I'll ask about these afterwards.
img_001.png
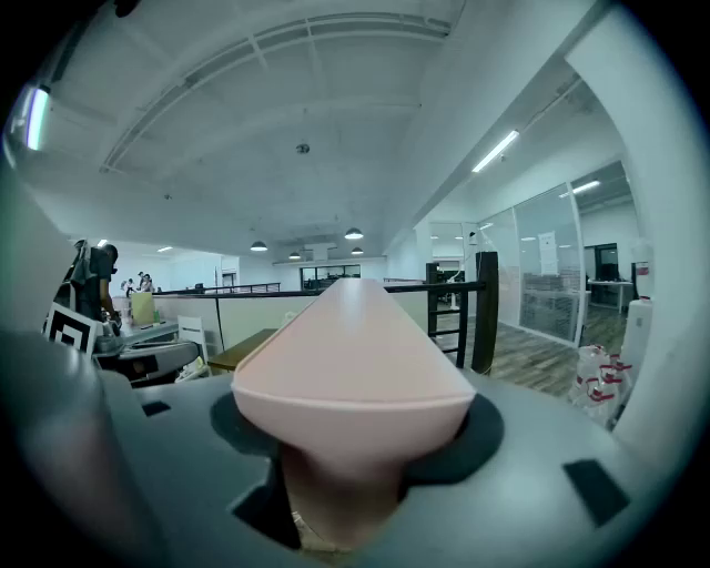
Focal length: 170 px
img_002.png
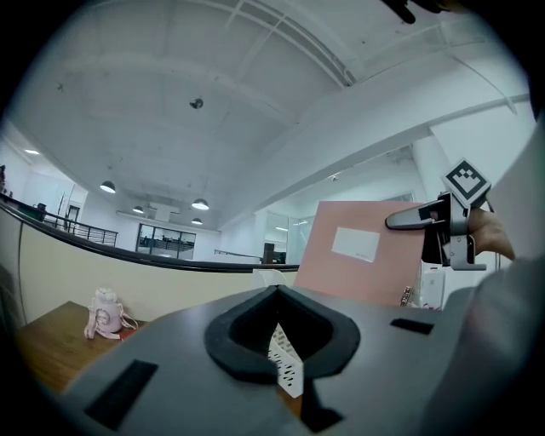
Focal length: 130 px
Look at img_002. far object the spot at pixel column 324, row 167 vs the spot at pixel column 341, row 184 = the spot at pixel column 341, row 184
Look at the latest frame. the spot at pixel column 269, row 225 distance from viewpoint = 4.20 meters
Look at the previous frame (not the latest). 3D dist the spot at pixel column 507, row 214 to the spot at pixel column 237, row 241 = 7.85 meters
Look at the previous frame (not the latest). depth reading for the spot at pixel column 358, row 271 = 7.74 meters
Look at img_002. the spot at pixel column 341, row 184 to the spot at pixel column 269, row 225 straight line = 2.49 meters
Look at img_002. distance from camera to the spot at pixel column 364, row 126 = 1.04 meters
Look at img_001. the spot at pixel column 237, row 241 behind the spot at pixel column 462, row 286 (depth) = 4.06 meters
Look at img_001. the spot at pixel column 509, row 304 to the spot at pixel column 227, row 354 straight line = 4.46 meters
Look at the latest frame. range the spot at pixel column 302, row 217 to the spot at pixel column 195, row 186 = 4.31 meters
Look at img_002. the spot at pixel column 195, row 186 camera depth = 4.58 meters
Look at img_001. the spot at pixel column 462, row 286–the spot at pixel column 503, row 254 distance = 2.87 meters
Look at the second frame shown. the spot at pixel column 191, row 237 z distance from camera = 5.83 meters
